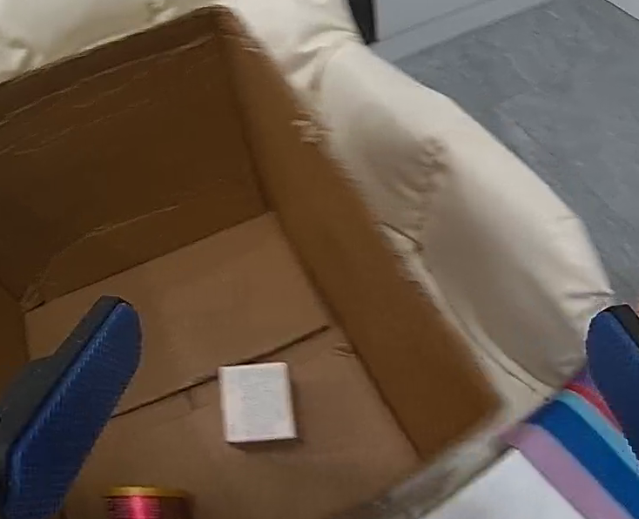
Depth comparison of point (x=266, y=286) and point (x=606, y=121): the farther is point (x=606, y=121).
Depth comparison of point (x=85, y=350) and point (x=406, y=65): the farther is point (x=406, y=65).
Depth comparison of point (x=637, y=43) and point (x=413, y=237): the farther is point (x=637, y=43).
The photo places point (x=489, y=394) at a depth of 17 cm.
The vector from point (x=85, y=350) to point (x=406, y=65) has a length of 125 cm.
